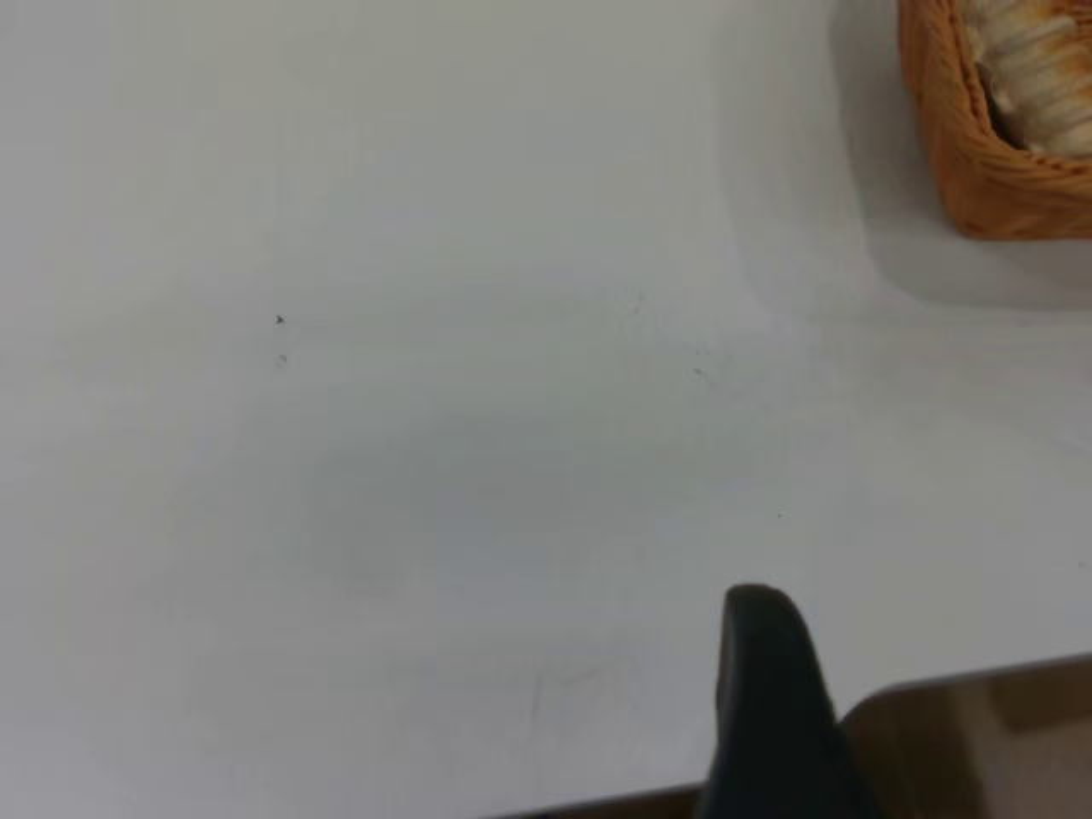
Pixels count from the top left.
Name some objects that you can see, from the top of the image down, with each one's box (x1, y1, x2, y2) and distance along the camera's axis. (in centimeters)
brown wicker basket: [899, 0, 1092, 239]; 45.0 cm
beige ribbed item: [962, 0, 1092, 159]; 47.1 cm

